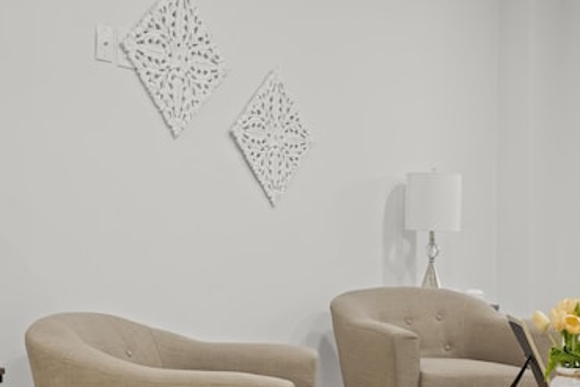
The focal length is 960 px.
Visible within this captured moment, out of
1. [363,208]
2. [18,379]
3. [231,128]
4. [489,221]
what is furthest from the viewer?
[489,221]

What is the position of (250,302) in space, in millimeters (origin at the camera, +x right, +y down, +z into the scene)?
(-160, 444, 3881)

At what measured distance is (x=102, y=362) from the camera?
2.41 m

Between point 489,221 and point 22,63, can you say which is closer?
point 22,63

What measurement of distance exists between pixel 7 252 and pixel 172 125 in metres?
0.86

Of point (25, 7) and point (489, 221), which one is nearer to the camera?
point (25, 7)

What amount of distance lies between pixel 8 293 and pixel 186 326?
0.82 m

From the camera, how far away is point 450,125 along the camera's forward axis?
17.7 feet

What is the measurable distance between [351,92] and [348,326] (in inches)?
49.2

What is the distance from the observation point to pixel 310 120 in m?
4.28

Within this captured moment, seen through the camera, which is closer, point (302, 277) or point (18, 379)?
point (18, 379)

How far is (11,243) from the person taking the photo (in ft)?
9.49

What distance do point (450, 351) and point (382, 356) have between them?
2.46 ft

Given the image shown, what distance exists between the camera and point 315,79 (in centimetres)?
433

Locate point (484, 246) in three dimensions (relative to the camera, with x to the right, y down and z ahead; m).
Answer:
(1.16, 0.31, 5.72)

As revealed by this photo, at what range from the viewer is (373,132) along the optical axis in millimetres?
4721

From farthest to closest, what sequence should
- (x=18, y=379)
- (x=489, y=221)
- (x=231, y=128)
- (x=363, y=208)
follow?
(x=489, y=221) > (x=363, y=208) > (x=231, y=128) > (x=18, y=379)

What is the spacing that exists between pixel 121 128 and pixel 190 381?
1.20 m

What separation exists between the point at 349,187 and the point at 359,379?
1058 mm

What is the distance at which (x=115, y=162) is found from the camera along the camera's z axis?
3.26 m

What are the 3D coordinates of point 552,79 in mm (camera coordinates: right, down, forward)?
(1666, -722, 6138)

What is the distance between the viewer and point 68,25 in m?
3.10

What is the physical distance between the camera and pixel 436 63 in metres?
5.29
